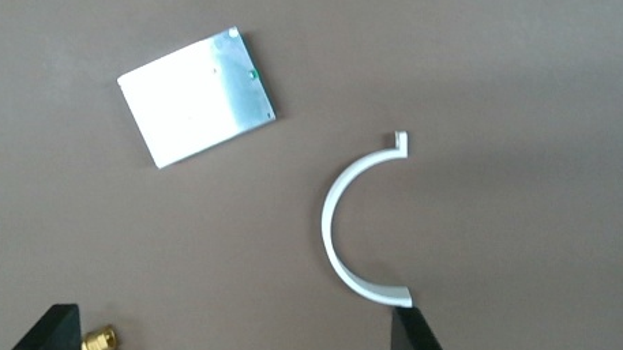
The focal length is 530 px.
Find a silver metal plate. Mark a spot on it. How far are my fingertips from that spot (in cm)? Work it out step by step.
Where the fingertips would meet: at (235, 336), depth ~ 16.4 cm
Silver metal plate: at (196, 97), depth ~ 52.6 cm
Ahead = object depth - fingertip depth = 52.6 - 16.4 = 36.2 cm
Right of the fingertips ~ -6.1 cm
Down from the fingertips ~ -10.1 cm
Straight-line distance = sqrt(ahead**2 + right**2 + down**2) = sqrt(36.2**2 + (-6.1)**2 + (-10.1)**2) = 38.1 cm
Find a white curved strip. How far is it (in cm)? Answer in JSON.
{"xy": [390, 294], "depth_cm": 56.5}
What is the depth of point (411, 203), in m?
0.572
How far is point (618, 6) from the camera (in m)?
0.547
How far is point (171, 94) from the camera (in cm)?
52.6
